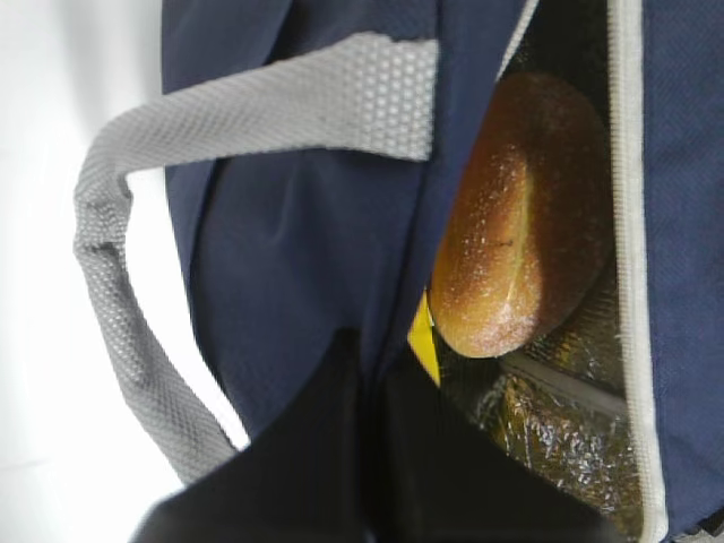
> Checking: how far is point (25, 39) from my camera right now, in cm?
29.0 cm.
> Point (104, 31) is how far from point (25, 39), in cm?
3.9 cm.
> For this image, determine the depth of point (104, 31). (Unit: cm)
29.7 cm.
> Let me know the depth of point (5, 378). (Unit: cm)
31.4 cm.
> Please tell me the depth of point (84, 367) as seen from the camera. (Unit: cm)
32.1 cm.
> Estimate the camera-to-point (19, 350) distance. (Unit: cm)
31.3 cm.
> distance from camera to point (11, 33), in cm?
28.9 cm.
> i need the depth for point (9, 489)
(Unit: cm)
32.3 cm.
